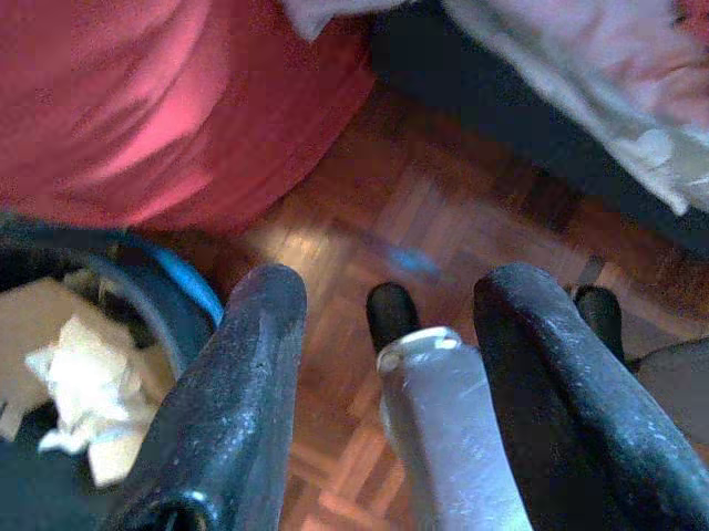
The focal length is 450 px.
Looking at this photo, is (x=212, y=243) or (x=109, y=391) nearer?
(x=109, y=391)

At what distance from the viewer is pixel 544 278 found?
0.298ft

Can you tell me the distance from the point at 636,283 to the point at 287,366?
0.672 metres

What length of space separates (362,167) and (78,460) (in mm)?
505

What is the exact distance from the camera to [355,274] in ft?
2.125

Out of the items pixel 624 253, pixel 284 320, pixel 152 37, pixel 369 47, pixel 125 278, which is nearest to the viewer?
pixel 284 320

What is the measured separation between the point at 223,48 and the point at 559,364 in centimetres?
31.9

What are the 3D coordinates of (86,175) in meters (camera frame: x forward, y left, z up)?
(0.276, 0.165, 0.057)

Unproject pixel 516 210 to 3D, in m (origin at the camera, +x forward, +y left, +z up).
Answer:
(0.617, -0.226, 0.077)

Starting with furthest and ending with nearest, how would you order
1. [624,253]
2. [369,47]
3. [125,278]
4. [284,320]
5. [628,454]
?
[624,253]
[369,47]
[125,278]
[284,320]
[628,454]

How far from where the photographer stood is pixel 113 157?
0.938 feet

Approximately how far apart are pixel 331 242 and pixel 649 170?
0.405m

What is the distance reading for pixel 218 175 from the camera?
0.419 m

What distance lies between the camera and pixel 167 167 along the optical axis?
1.166ft

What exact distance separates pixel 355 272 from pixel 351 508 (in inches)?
14.31

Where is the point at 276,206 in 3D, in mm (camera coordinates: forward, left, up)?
(650, 112, 87)

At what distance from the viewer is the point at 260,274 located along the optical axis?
97 mm

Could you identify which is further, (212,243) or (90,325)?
(212,243)

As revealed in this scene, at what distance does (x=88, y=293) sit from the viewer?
1.602 feet

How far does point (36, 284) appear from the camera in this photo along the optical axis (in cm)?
46.4

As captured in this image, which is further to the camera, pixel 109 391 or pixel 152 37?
pixel 109 391

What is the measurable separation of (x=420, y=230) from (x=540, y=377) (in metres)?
0.572

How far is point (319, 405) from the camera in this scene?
67.0 centimetres
